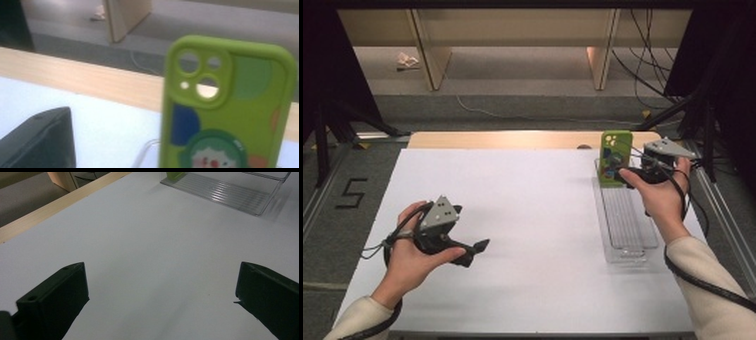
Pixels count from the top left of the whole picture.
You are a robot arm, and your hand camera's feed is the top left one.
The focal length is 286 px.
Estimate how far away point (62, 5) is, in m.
2.363
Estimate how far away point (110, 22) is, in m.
1.773
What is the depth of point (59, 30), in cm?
200.5
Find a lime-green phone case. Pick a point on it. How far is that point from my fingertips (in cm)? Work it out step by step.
Where the fingertips would meet: at (195, 116), depth ~ 11.2 cm
Lime-green phone case: at (223, 139), depth ~ 18.0 cm
Ahead = object depth - fingertip depth = 18.0 - 11.2 = 6.8 cm
Right of the fingertips ~ 2.3 cm
Down from the fingertips ~ 1.8 cm
Distance = sqrt(ahead**2 + right**2 + down**2) = sqrt(6.8**2 + 2.3**2 + 1.8**2) = 7.4 cm
